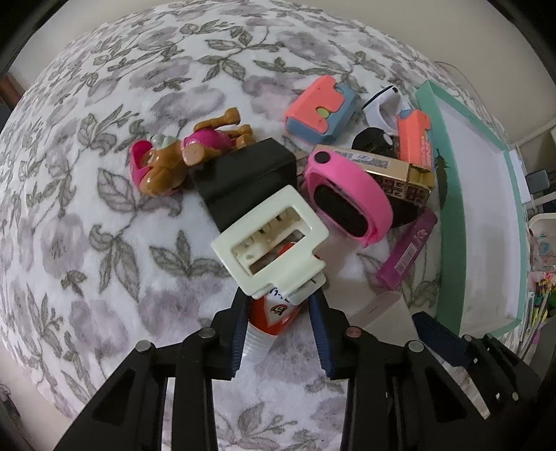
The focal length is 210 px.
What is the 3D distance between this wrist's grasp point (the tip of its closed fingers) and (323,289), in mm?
31

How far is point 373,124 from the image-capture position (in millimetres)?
155

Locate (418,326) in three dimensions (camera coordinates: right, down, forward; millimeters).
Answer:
(103, 64, 120)

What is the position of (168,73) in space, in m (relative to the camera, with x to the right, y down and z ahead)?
(-0.111, -0.169, 0.147)

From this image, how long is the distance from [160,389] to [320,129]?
0.554 ft

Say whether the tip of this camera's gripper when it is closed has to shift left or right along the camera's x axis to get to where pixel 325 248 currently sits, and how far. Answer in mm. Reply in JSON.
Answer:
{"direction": "right", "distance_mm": 33}

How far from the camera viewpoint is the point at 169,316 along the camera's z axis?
119 mm

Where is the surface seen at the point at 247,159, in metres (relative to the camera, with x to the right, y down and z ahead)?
(-0.016, -0.041, 0.105)

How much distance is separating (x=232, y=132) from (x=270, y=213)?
7.1 cm

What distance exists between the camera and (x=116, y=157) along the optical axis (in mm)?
129

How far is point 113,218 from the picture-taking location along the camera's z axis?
0.123 m

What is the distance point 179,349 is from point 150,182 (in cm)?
8.6

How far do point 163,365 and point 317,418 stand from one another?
0.427 ft

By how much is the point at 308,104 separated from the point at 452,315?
20.3 centimetres

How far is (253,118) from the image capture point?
14.8 centimetres

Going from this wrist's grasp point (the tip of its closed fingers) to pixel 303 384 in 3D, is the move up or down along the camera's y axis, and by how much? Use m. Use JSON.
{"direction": "down", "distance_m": 0.067}

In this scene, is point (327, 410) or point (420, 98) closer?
point (327, 410)

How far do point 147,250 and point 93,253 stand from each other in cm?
5.2

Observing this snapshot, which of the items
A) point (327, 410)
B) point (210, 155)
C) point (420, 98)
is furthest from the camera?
point (420, 98)

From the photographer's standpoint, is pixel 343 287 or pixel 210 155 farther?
pixel 343 287

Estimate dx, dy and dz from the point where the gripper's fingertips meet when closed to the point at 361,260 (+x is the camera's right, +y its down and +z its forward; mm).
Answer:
(60, -19, 11)

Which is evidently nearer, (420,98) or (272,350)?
(272,350)

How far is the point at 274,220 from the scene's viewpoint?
107 mm

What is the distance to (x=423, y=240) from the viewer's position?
0.141 metres

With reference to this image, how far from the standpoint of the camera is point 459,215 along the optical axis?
0.131 m

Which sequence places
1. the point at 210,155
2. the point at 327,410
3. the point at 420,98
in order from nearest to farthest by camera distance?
the point at 210,155 < the point at 327,410 < the point at 420,98

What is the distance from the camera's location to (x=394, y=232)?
0.149 meters
